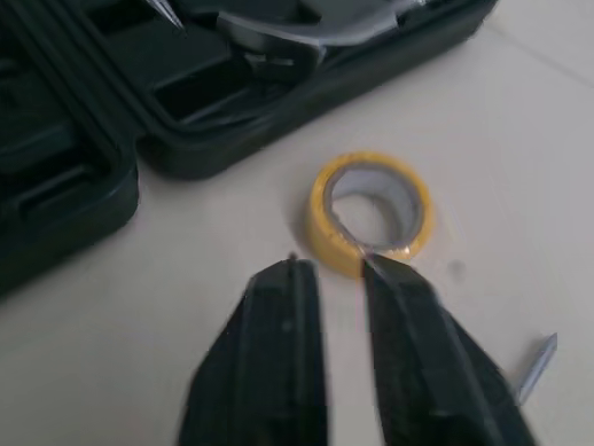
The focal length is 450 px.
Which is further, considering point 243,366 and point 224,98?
point 224,98

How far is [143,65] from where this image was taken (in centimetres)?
17.9

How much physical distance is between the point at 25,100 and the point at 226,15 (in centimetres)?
8.8

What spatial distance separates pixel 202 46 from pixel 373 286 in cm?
14.7

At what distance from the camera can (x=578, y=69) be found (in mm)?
254

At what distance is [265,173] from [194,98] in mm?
41

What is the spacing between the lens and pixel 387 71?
0.686ft

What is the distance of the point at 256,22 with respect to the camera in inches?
7.67

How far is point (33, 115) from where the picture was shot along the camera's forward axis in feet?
0.53

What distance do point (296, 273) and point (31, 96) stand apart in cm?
14.2

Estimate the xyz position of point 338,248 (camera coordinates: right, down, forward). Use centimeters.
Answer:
(1.5, 0.9, 16.0)

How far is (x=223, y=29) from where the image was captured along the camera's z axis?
197 millimetres

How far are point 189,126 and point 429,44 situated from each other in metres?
0.12

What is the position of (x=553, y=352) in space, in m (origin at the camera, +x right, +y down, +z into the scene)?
(0.096, 0.049, 0.164)

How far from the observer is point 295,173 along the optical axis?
189mm

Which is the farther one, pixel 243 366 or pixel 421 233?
pixel 421 233

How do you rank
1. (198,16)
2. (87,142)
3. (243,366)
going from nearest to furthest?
1. (243,366)
2. (87,142)
3. (198,16)

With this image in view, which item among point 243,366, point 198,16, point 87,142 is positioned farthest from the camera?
point 198,16

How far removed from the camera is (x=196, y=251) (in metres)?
0.16

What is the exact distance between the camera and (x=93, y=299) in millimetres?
150

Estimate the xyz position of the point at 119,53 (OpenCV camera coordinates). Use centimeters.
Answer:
(-7.0, -6.7, 17.9)

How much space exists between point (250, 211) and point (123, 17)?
104 millimetres

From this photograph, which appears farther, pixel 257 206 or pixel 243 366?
pixel 257 206
